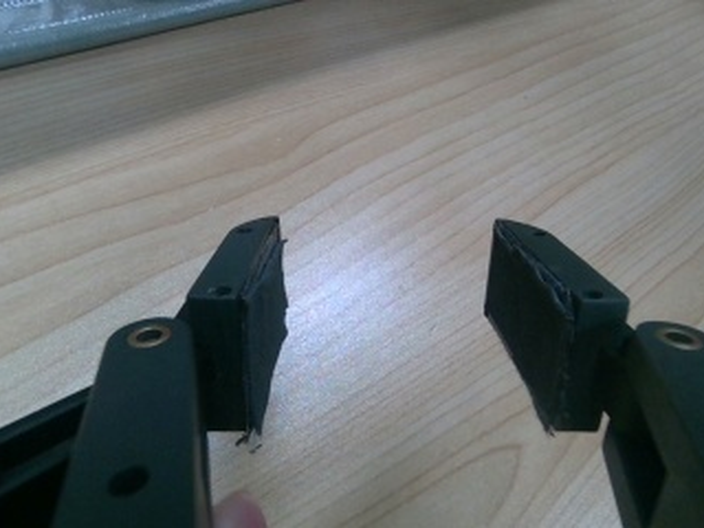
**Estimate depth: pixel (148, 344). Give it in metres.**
0.074 metres.

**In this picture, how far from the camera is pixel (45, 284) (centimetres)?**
13.3 centimetres.

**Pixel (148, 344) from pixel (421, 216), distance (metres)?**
0.118 metres.

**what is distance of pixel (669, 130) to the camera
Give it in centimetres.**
23.3 centimetres.

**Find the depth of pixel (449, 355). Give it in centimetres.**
14.8 centimetres.

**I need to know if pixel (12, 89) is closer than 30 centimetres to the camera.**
Yes.

